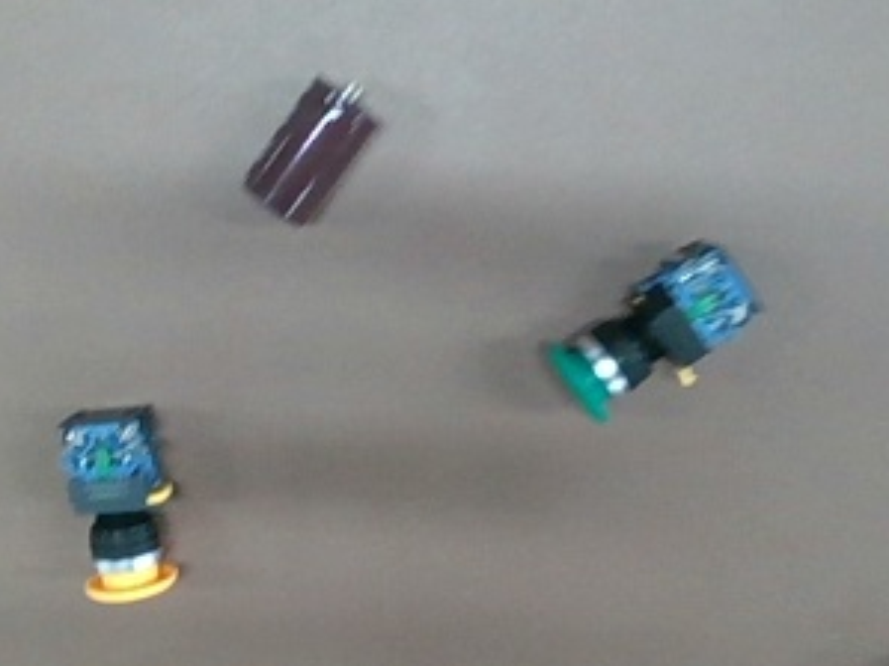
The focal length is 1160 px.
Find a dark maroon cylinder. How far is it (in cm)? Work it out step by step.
Location: (316, 144)
Endpoints: (281, 125), (346, 171)
Apparent size = sqrt((346 - 281)^2 + (171 - 125)^2) = 80 px
Physical size: about 3.0 cm
Distance from the camera = focal length * physical size / apparent size = 1160 * 3.0 / 80 = 43.5 cm
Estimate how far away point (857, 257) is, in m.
0.464
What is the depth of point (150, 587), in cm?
48.2
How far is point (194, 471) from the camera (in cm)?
50.1
